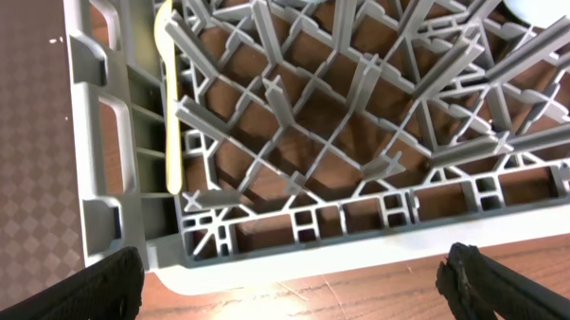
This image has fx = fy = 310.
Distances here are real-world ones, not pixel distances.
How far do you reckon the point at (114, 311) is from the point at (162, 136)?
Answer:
roughly 18.4 cm
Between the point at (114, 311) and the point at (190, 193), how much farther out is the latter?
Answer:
Depth difference is 16.0 cm.
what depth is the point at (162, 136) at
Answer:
Estimated at 25.0 cm.
